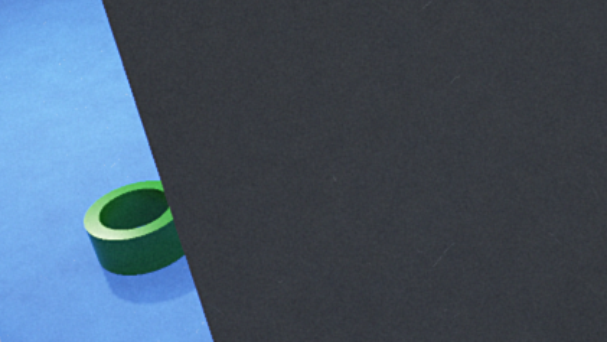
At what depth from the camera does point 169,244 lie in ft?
3.134

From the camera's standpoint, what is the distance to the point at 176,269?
3.140 ft

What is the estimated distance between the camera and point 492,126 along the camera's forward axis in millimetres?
381

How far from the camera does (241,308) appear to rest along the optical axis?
0.421m

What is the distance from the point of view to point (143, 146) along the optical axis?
119.1 cm

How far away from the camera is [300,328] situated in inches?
16.97

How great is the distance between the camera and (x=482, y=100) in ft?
1.228
